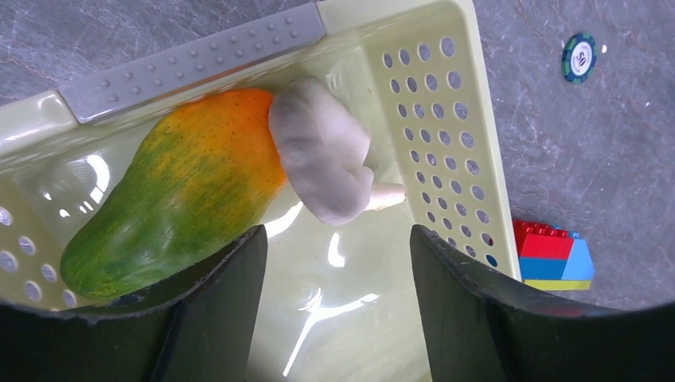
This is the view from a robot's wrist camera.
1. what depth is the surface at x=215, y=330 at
The depth is 3.4 inches.
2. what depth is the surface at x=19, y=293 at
The depth is 5.1 inches.
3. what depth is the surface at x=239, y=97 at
The depth is 6.0 inches.
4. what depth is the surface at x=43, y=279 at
The depth is 5.7 inches.
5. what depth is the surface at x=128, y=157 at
The depth is 6.6 inches.
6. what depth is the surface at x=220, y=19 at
The depth is 6.8 inches.
